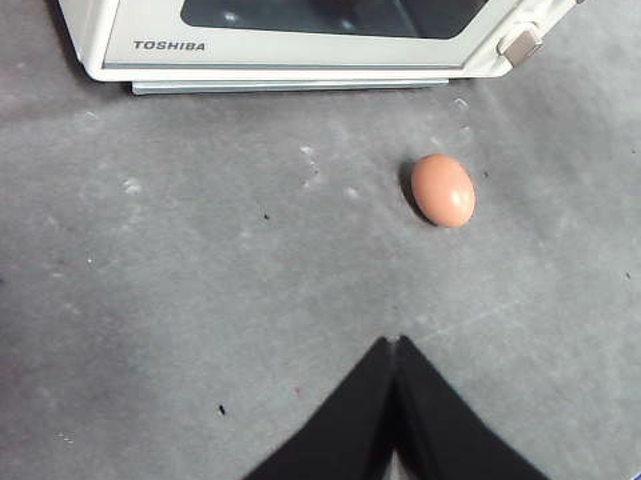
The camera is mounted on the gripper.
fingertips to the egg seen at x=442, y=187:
0.330 meters
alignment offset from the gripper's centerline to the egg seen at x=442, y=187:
right by 0.034 meters / down by 0.072 meters
